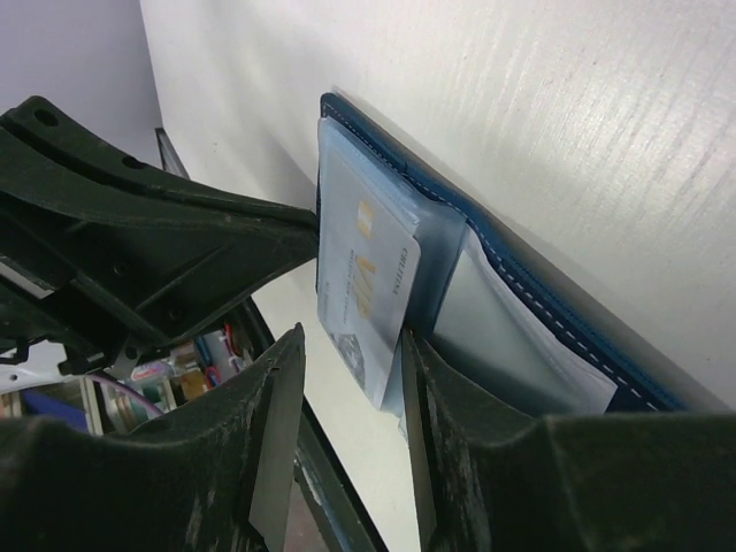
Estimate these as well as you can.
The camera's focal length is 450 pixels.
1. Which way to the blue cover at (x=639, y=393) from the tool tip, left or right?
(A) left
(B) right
B
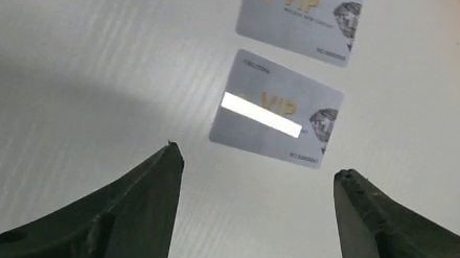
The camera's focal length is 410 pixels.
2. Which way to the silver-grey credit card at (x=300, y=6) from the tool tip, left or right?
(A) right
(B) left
A
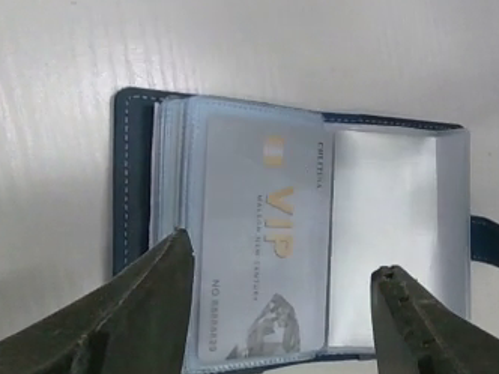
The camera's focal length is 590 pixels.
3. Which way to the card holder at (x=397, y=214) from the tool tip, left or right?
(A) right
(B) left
A
